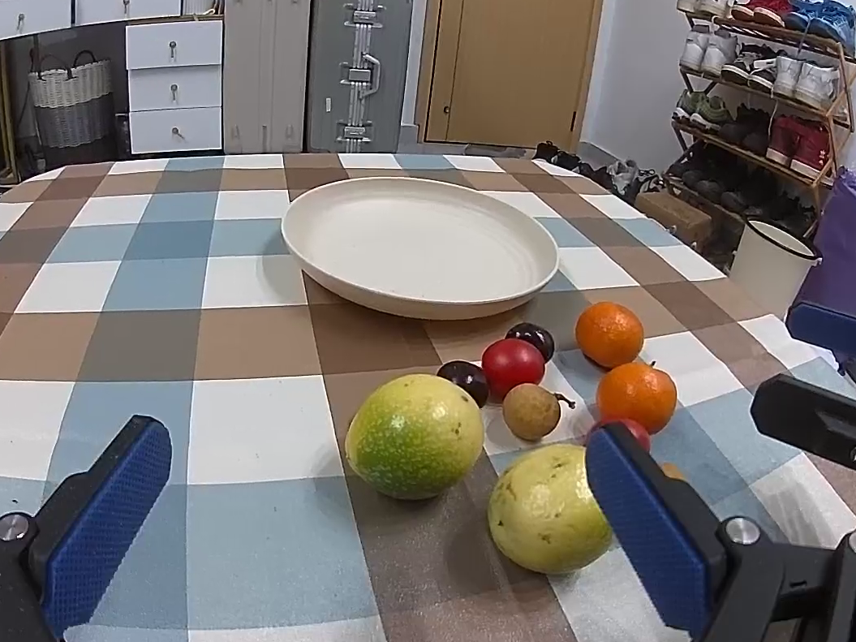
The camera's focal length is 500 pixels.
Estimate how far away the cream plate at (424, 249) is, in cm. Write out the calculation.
Actual size ~ 22.2 cm
Opposite edges: (283, 222), (554, 274)
Size in pixels = sqrt((554 - 283)**2 + (274 - 222)**2) = 276 px
Depth = focal length * actual size / size in pixels = 500 * 22.2 / 276 = 40.2 cm
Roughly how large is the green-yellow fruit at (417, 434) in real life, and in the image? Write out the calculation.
Actual size ~ 5.7 cm
Opposite edges: (380, 491), (452, 383)
Size in pixels = sqrt((452 - 380)**2 + (491 - 383)**2) = 130 px
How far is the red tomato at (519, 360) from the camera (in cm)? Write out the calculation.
Actual size ~ 3.5 cm
Opposite edges: (486, 377), (540, 351)
Size in pixels = sqrt((540 - 486)**2 + (377 - 351)**2) = 60 px
Depth = focal length * actual size / size in pixels = 500 * 3.5 / 60 = 29.2 cm
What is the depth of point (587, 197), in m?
0.63
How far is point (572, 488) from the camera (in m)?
0.17
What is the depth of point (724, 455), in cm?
24.2
